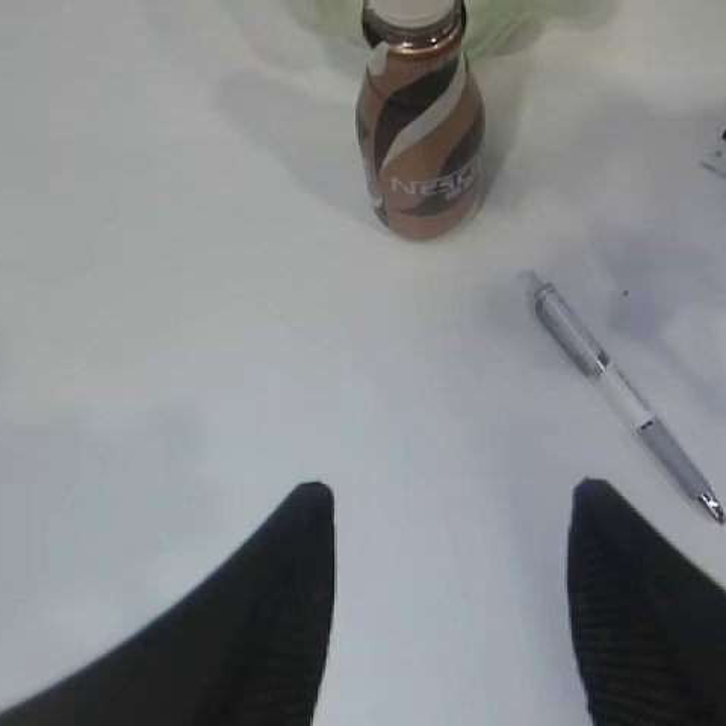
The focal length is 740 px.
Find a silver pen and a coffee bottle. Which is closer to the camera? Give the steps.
Silver pen: pixel (622, 397), depth: about 35.6 cm
Coffee bottle: pixel (418, 127), depth: about 29.5 cm
Compare the depths: 29.5 < 35.6
Answer: coffee bottle
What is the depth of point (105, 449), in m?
0.358
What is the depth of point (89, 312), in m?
0.379
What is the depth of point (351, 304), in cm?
37.9
